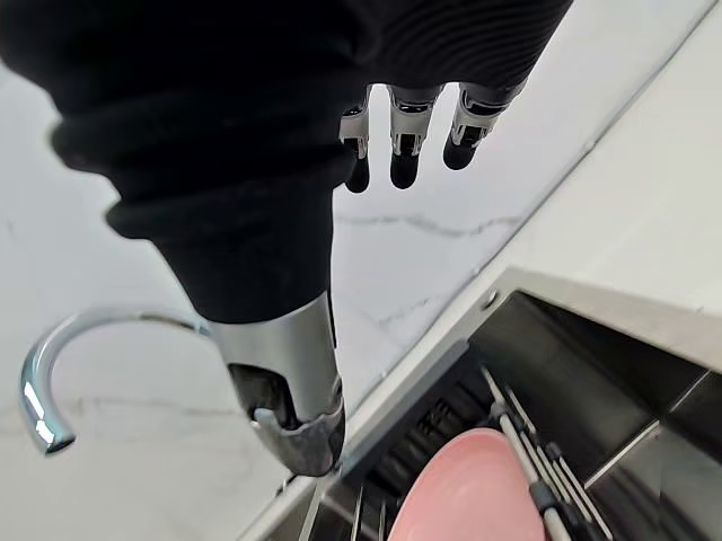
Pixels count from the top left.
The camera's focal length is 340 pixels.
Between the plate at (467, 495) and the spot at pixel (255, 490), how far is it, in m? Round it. 0.41 m
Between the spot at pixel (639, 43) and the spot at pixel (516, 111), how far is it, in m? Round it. 0.18 m
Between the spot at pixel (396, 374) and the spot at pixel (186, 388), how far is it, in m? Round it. 0.32 m
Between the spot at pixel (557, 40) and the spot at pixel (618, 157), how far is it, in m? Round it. 0.18 m
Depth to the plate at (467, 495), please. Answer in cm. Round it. 31 cm
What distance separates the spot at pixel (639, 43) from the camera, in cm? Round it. 45 cm
